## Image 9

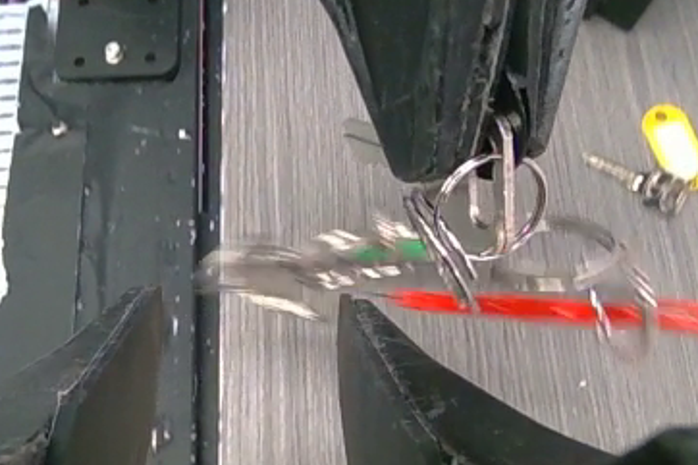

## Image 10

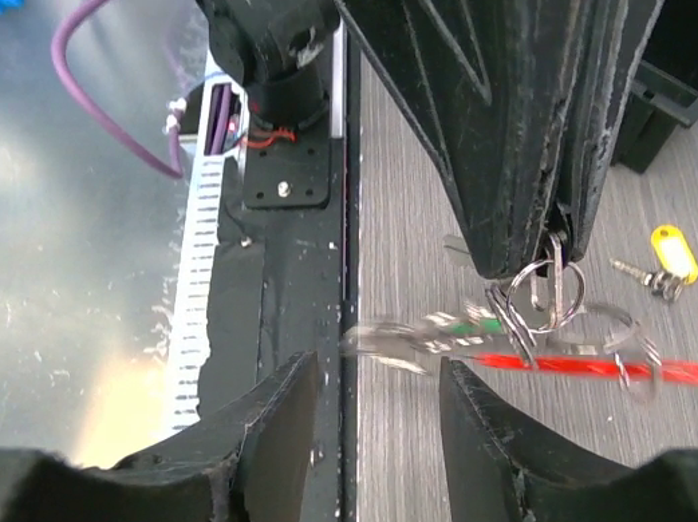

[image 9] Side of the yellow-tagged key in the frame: right.
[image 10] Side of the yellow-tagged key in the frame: right.
